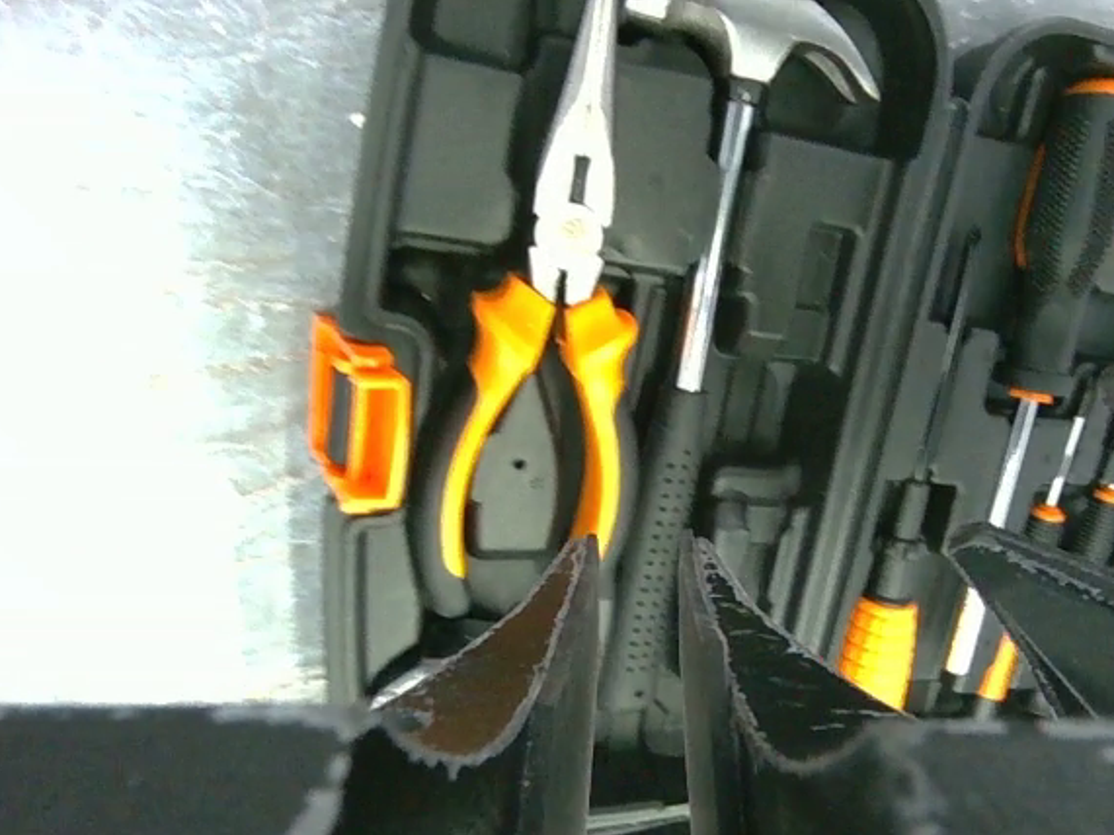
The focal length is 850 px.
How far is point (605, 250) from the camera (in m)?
0.210
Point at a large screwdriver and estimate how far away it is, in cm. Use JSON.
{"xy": [1075, 198], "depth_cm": 25.2}
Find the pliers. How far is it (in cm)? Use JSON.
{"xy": [564, 295], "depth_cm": 20.4}
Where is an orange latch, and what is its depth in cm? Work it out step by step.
Position in the image: (358, 383)
Endpoints: (357, 514), (362, 344)
Size in pixels = sqrt((362 - 357)**2 + (514 - 344)**2) = 170 px
Physical size ~ 3.8 cm
Distance = focal length * physical size / size in pixels = 850 * 3.8 / 170 = 19.0 cm
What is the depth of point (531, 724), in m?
0.070
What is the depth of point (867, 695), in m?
0.082
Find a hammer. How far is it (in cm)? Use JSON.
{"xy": [759, 24], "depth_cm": 20.8}
